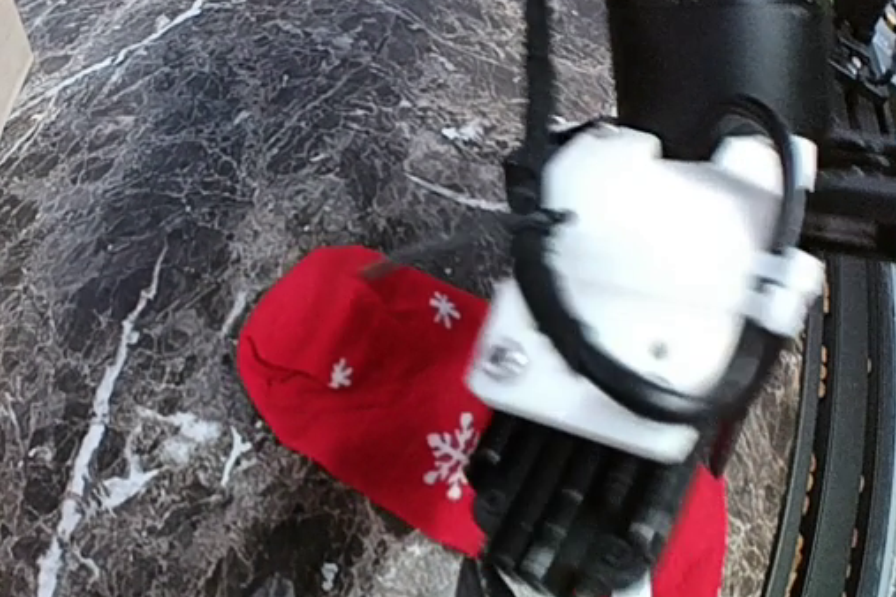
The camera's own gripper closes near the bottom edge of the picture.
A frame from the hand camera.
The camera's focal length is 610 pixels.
Sideways distance, fingertips to the sock at (352, 362)? (in centimetres) Return JSON. Positive means right.
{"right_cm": -0.6}
